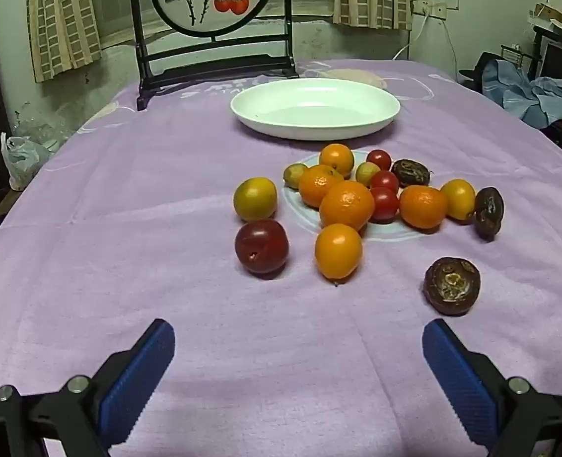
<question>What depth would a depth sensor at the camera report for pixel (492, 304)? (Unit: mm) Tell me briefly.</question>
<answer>The range from the camera to pixel (492, 304) is 178 mm.</answer>
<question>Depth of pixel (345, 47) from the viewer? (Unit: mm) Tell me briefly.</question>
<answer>Pixel (345, 47) is at a depth of 1150 mm.</answer>
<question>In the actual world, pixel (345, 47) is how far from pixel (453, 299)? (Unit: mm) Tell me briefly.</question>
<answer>A string stretched from pixel (345, 47) to pixel (453, 299) would measure 1299 mm.</answer>
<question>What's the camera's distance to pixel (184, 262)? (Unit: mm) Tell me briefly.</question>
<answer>Along the camera's viewing axis, pixel (184, 262) is 233 mm out.</answer>
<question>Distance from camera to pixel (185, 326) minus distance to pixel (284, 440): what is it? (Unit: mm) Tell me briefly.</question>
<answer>From the camera, pixel (185, 326) is more distant than pixel (284, 440) by 61 mm.</answer>
